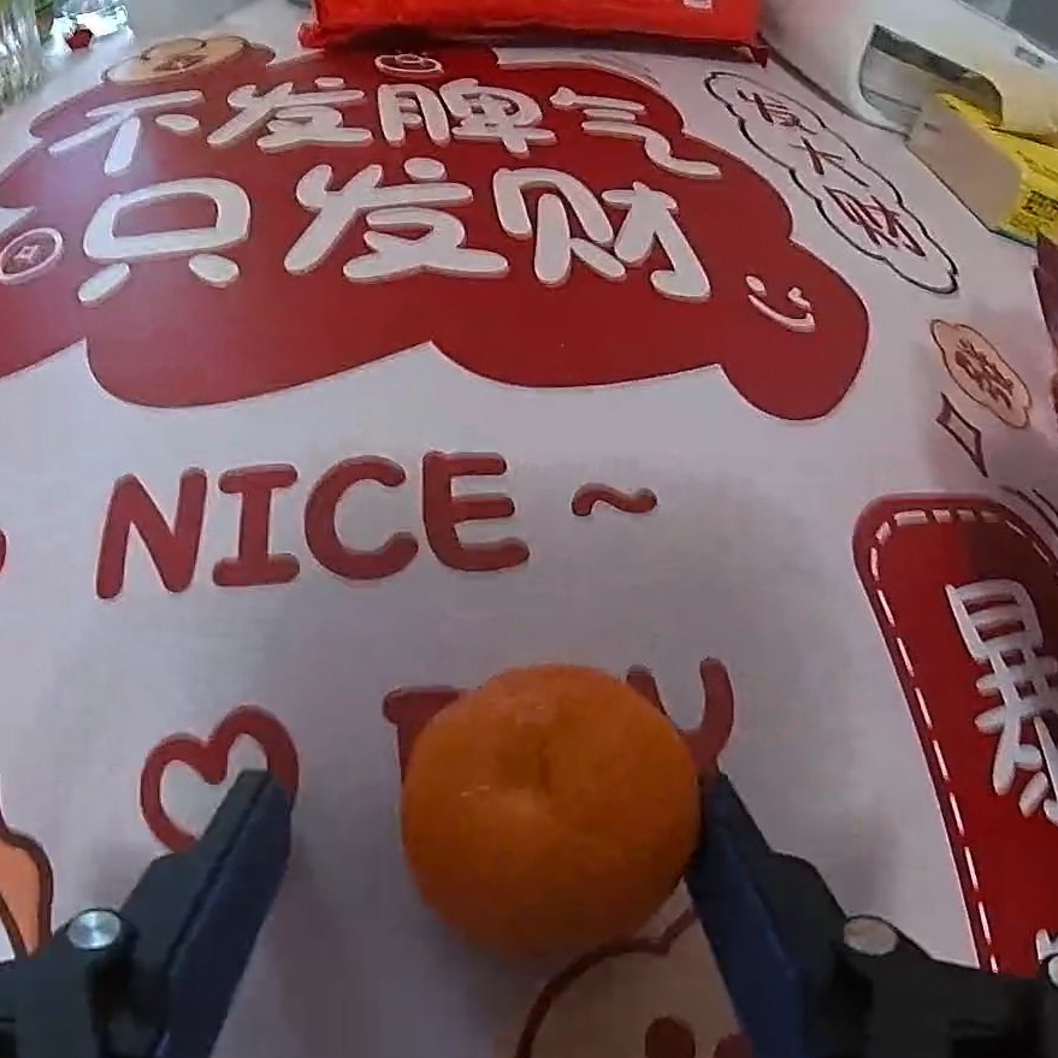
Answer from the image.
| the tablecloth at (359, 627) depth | 14.4 cm |
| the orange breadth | 4.3 cm |
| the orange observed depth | 9.4 cm |
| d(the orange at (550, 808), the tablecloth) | 6.3 cm |
